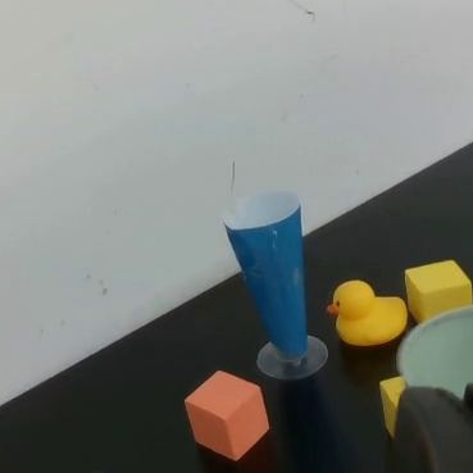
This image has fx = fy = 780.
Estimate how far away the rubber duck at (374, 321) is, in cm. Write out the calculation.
Actual size ≈ 5.2 cm
Edge pixels: (334, 302), (400, 333)
Size in pixels = √((400 − 334)² + (333 − 302)²) = 73 px
Depth = focal length × actual size ÷ size in pixels = 780 × 5.2 ÷ 73 = 55.6 cm
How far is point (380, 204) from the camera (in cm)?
80.3
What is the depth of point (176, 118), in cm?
67.0
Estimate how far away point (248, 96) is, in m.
0.71
